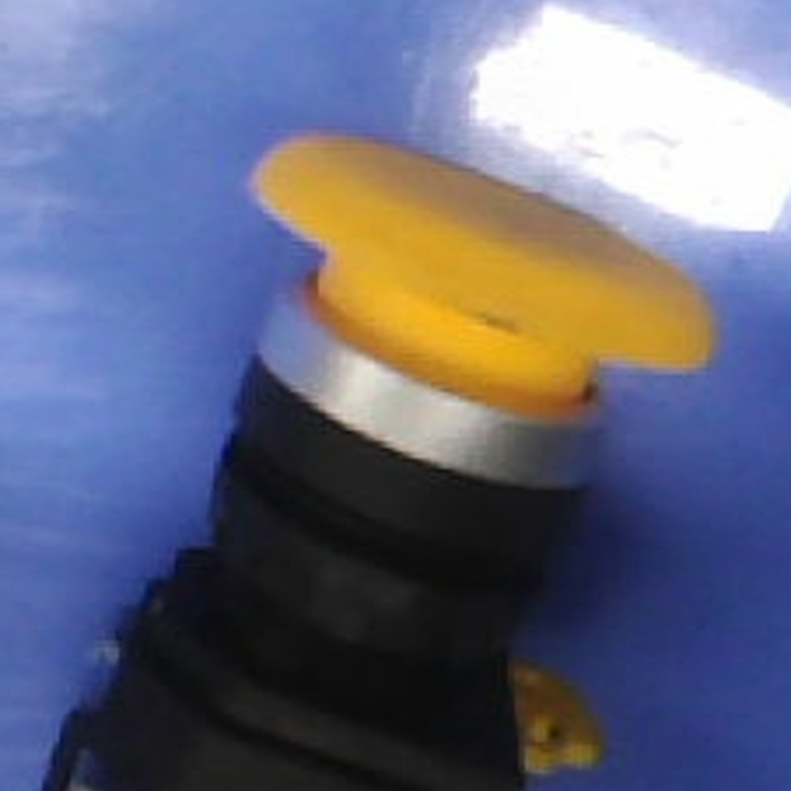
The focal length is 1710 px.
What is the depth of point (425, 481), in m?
0.13
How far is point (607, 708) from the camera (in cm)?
15.8
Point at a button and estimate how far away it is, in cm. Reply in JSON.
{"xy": [372, 582], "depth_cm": 12.8}
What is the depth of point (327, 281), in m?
0.13
